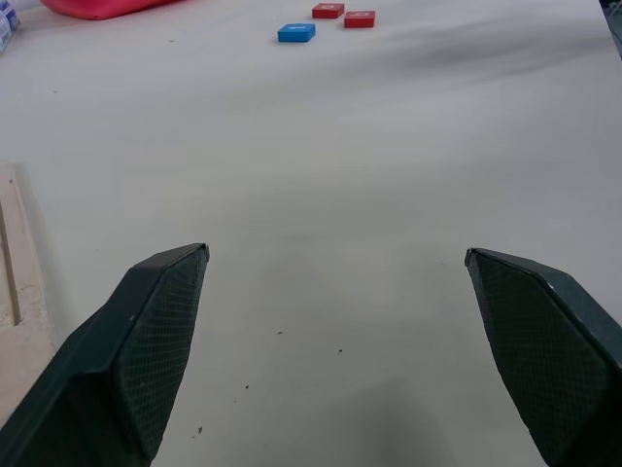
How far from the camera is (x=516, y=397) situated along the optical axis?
3.00 inches

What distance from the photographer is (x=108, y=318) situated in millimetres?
63

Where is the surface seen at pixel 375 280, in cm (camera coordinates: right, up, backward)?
(2.2, -1.6, -13.1)

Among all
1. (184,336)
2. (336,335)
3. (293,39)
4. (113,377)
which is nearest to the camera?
(113,377)

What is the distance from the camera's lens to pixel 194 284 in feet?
0.297

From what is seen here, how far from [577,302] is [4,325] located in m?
0.163

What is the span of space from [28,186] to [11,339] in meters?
0.107

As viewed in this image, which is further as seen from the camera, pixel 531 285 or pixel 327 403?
pixel 327 403

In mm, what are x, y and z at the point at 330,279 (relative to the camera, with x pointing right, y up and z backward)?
(7, -16, -134)

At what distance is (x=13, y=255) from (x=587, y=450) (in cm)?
19.5

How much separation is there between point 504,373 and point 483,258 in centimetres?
2.7

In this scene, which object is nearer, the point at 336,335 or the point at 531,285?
the point at 531,285

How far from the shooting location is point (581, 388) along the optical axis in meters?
0.060

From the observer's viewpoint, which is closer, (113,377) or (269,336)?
(113,377)

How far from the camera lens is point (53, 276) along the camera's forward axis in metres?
0.146

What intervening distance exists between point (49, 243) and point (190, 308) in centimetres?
11.4

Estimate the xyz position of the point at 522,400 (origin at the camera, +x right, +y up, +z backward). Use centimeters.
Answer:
(4.1, -3.3, -7.4)

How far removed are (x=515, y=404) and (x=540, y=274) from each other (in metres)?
0.027

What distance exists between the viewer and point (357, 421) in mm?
98

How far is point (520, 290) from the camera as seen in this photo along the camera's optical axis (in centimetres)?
7.7

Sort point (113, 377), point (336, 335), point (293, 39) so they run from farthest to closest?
point (293, 39) → point (336, 335) → point (113, 377)

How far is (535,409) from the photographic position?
71 mm

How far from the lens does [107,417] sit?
0.194ft
